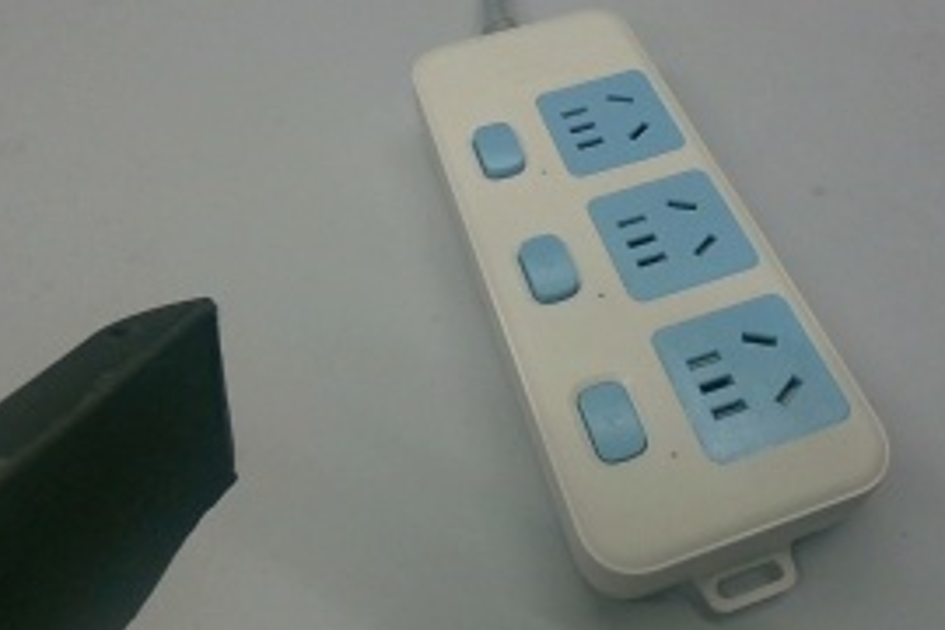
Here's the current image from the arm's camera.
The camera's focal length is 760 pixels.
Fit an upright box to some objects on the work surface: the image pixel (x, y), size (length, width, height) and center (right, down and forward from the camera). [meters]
- white power strip: [691, 418]; [0.170, 0.071, 0.031]; [0.038, -0.012, 0.203] m

